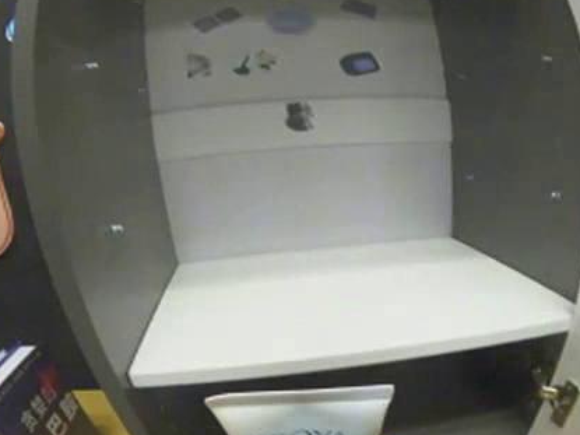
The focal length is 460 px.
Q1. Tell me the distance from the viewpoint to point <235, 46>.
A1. 20.8 inches.

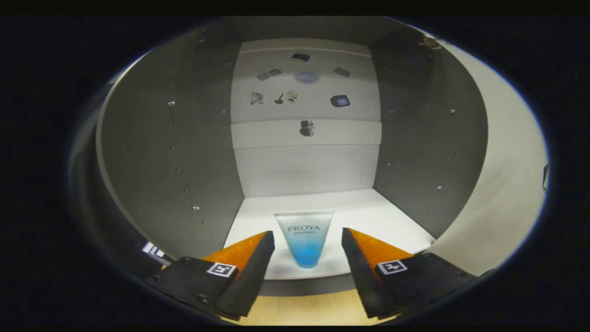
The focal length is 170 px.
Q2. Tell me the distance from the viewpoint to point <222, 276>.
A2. 2.4 inches.

